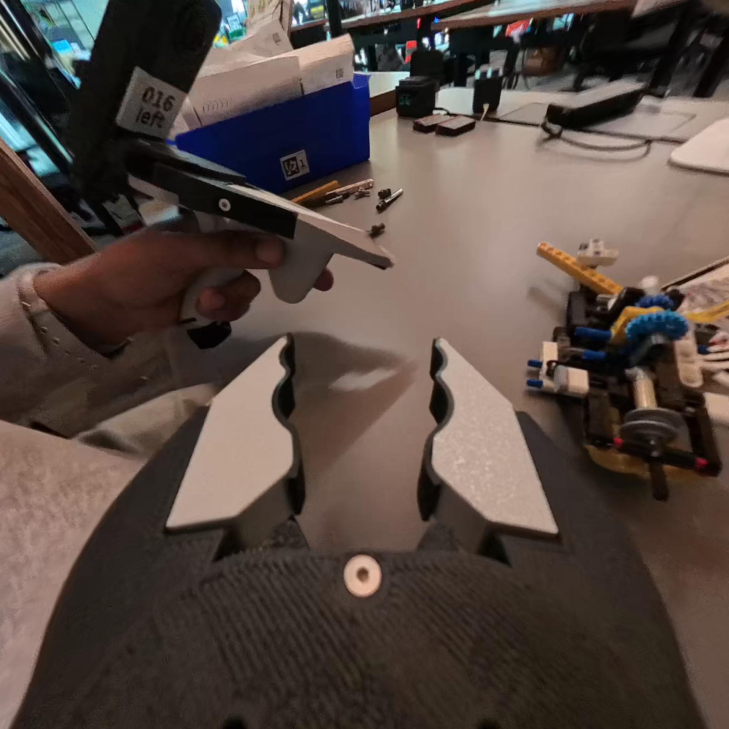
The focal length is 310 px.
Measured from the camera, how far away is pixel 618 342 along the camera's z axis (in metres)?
0.16

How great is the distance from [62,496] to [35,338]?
0.336 feet

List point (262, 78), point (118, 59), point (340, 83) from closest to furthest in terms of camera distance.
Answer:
point (118, 59) → point (262, 78) → point (340, 83)

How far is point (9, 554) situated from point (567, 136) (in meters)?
0.68

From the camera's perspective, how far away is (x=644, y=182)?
0.33m

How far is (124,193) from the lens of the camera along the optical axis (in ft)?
0.63

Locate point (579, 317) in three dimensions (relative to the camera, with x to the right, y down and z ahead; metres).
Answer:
(0.144, -0.031, 0.205)

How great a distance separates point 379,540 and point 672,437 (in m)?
0.14

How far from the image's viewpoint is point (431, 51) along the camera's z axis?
58.3 cm

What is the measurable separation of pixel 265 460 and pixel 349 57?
0.53m

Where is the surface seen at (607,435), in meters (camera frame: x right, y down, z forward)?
(0.104, 0.030, 0.131)

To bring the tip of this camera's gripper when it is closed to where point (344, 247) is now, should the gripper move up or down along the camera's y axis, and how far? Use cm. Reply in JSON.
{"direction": "up", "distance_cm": 5.7}

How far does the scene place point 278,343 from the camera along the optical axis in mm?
124

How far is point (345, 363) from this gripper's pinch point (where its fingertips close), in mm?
82

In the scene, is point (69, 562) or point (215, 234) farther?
point (215, 234)

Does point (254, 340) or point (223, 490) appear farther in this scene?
point (254, 340)

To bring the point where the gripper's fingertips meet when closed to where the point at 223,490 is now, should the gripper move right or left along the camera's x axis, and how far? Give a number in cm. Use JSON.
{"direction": "left", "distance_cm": 3.1}

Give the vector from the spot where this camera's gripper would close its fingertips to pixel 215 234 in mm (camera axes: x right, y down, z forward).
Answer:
(-89, -63, 30)

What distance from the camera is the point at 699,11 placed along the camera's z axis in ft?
3.98

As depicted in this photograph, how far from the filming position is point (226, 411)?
3.49 inches

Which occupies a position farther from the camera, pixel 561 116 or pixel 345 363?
pixel 561 116

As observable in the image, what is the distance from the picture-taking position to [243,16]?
4.09 m

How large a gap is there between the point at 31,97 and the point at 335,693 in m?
2.96

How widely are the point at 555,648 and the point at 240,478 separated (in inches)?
2.46

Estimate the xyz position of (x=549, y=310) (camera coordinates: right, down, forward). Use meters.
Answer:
(0.142, -0.041, 0.234)

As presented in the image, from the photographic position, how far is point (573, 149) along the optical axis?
1.352 ft

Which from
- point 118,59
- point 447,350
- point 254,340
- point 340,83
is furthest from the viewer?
point 340,83
